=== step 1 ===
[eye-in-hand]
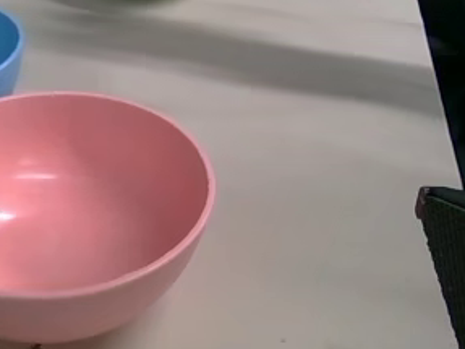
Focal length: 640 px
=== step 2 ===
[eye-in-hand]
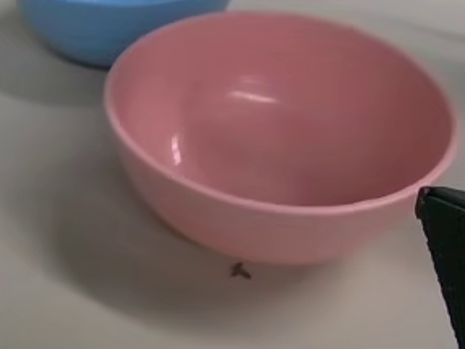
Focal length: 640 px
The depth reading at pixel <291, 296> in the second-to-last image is 0.296 m.
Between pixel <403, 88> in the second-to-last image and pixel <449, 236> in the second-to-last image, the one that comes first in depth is pixel <449, 236> in the second-to-last image.
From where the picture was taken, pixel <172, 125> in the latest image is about 0.298 m away.
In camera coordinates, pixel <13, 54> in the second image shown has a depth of 0.371 m.
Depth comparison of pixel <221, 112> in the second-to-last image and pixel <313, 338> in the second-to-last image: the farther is pixel <221, 112> in the second-to-last image.
